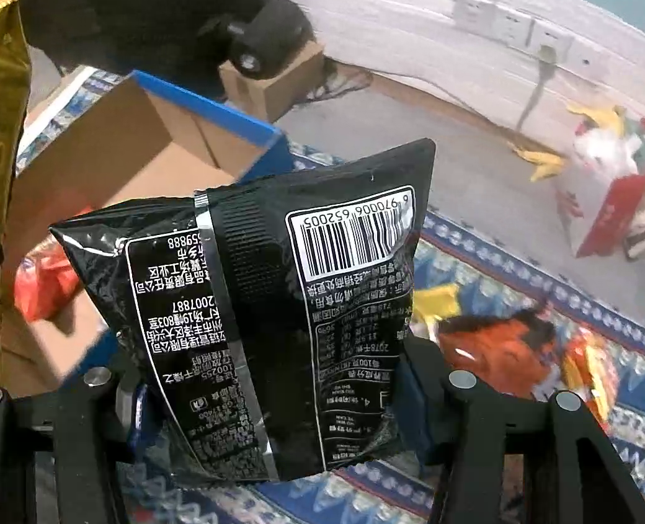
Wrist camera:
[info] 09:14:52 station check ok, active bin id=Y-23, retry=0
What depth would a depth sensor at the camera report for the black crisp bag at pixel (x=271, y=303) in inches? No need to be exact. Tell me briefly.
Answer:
3 inches, roughly.
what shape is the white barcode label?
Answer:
it's a rectangle.
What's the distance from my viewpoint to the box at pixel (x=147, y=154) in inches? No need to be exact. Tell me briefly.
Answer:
Estimated at 16 inches.
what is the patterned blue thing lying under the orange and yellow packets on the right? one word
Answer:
rug
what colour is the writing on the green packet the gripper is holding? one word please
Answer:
white, though the packet is black
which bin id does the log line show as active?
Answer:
bin id Y-23
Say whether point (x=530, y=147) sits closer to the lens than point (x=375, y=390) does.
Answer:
No.
